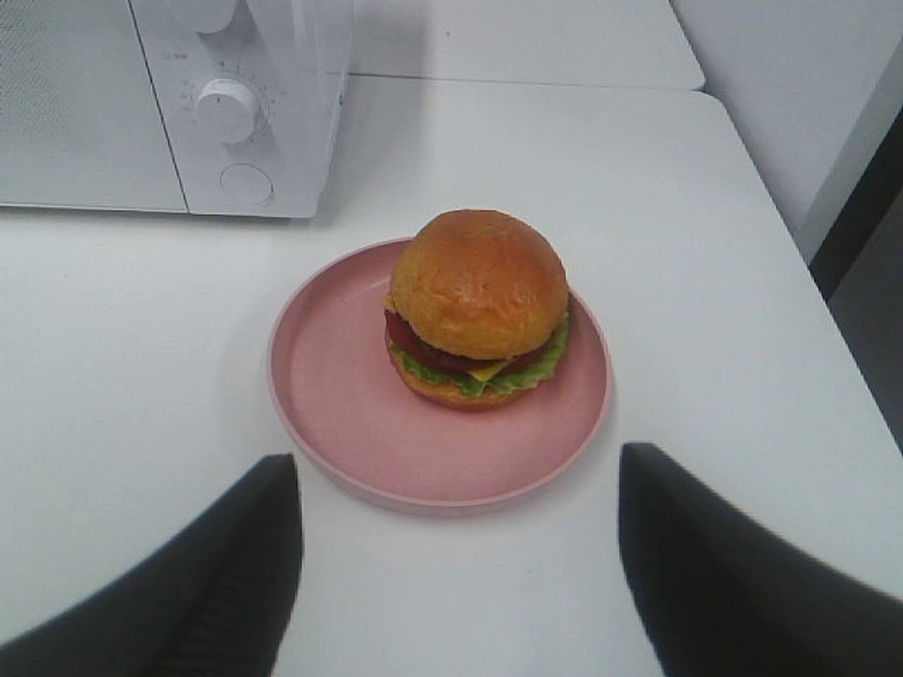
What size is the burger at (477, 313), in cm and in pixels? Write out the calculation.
True span ≈ 11.8 cm
Edge pixels: (477, 210), (477, 409)
Apparent span = 409 - 210 = 199 px
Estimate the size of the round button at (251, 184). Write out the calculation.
True span ≈ 3.5 cm
Edge pixels: (222, 184), (271, 184)
Apparent span = 271 - 222 = 49 px
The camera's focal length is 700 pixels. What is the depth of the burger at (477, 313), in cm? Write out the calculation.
Depth = focal length × true span / apparent span = 700 × 11.8 / 199 = 41.5 cm
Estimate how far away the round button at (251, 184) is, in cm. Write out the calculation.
Depth = focal length × true span / apparent span = 700 × 3.5 / 49 = 50.0 cm
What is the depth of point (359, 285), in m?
0.491
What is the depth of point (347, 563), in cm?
36.5
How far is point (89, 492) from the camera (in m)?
0.386
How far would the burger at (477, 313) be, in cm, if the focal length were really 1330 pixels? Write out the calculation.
Depth = focal length × true span / apparent span = 1330 × 11.8 / 199 = 78.9 cm
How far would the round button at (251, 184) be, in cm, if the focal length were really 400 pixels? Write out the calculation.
Depth = focal length × true span / apparent span = 400 × 3.5 / 49 = 28.6 cm
